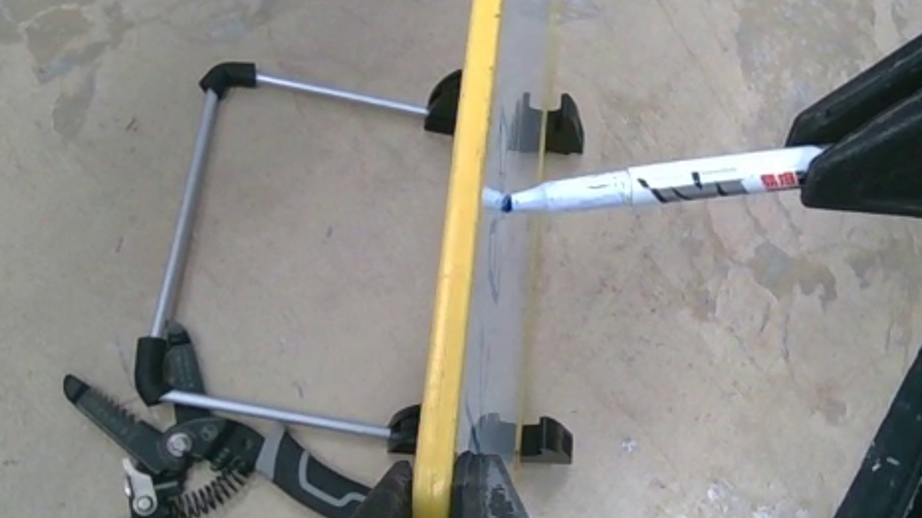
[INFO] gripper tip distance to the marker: 0.109 m
